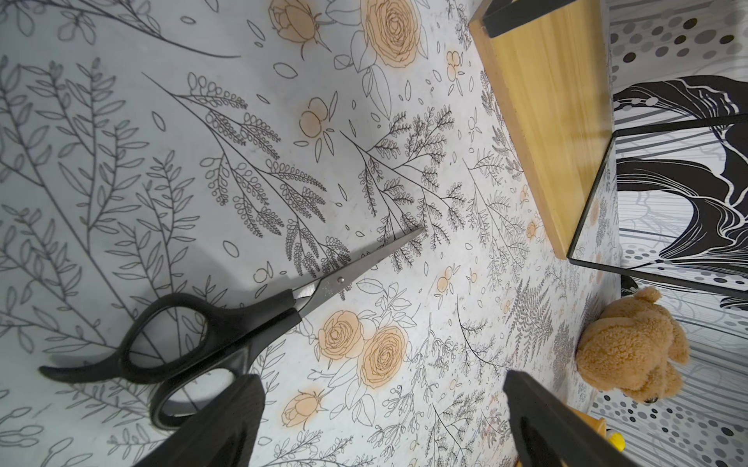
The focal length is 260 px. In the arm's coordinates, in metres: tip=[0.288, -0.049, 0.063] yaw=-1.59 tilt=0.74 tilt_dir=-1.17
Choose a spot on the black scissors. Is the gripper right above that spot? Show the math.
Black scissors: pixel (242, 329)
Spot straight below the gripper: (312, 323)
Error right in the picture ≈ -0.033 m
Error up in the picture ≈ 0.011 m (measured parallel to the ground, though from here the point appears below the landing spot)
Picture right, in the arm's axes = (cos(yaw), sin(yaw)) = (cos(-1.59), sin(-1.59)) = (-0.019, -1.000)
Picture up, in the arm's axes = (-sin(yaw), cos(yaw)) = (1.000, -0.019)
Move = error right · picture right + error up · picture up = -0.033 · (-0.019, -1.000) + 0.011 · (1.000, -0.019) = (0.012, 0.033) m
New position = tip + move = (0.288, -0.049) + (0.012, 0.033) = (0.300, -0.016) m
Distance to move = √(0.012² + 0.033²) = 0.035 m
Lined up (within 0.02 m)? 0.035 ≥ 0.02, so no
